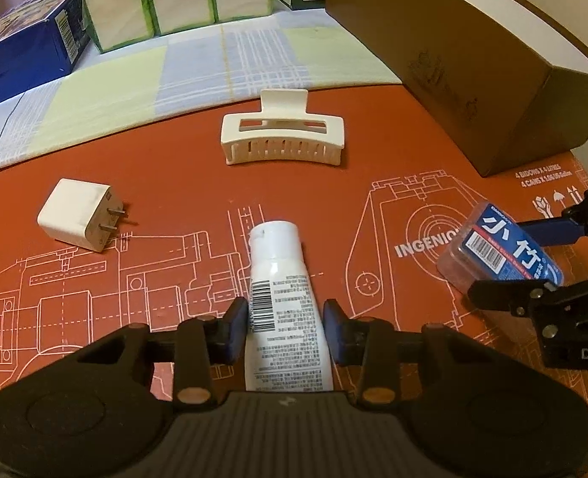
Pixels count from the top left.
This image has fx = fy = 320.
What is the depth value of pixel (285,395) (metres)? Approximately 0.06 m.
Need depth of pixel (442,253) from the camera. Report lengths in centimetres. Estimated at 19 cm.
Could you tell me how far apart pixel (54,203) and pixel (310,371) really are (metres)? About 0.19 m.
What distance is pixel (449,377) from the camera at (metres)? That's 0.06 m.
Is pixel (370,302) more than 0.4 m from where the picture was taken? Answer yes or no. no
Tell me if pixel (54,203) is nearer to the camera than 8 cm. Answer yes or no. no
